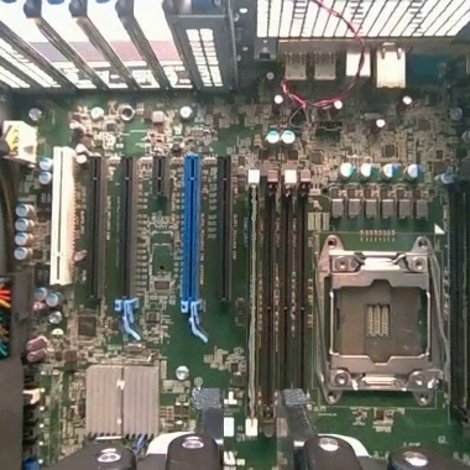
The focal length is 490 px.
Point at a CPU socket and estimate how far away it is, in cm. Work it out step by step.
Pixel: (379, 324)
Endpoints: (378, 390), (381, 251)
Apparent size = sqrt((381 - 378)^2 + (390 - 251)^2) = 139 px
Real size: about 8.4 cm
Depth = focal length * real size / apparent size = 490 * 8.4 / 139 = 29.6 cm
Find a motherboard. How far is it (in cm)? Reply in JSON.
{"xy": [251, 244], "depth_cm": 30.7}
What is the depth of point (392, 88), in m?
0.283
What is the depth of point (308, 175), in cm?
29.2
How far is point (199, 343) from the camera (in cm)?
30.7
